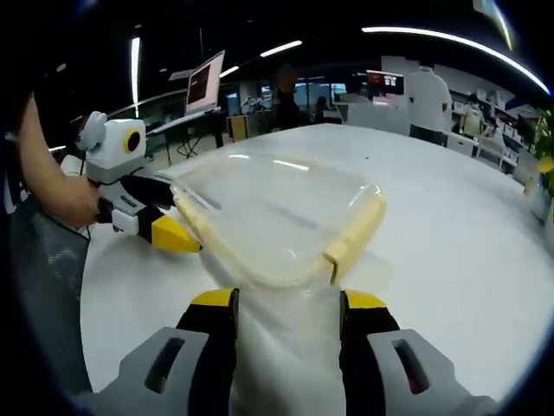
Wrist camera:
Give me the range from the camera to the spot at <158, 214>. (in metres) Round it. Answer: Looks like 0.14 m.
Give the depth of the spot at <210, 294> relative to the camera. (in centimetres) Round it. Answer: I'd say 9 cm.
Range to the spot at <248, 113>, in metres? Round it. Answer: Roughly 4.78 m.
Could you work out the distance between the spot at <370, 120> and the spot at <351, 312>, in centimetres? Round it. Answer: 137 cm
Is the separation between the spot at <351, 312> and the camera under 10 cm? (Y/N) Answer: Y.
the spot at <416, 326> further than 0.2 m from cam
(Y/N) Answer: N.
